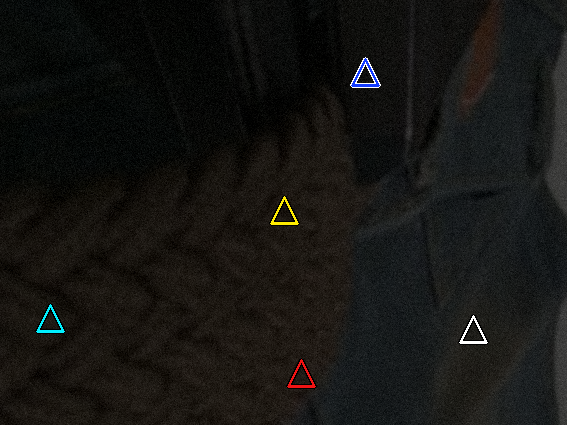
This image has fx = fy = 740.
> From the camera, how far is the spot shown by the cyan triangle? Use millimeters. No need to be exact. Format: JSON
{"value_mm": 58}
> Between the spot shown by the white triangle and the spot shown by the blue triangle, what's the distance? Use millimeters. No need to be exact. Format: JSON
{"value_mm": 225}
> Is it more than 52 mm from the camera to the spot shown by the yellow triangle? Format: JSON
{"value": true}
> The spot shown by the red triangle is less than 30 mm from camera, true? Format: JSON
{"value": false}
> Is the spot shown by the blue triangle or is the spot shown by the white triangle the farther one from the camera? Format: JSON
{"value": "spot shown by the white triangle"}
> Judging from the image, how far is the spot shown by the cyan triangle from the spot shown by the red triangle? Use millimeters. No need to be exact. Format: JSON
{"value_mm": 27}
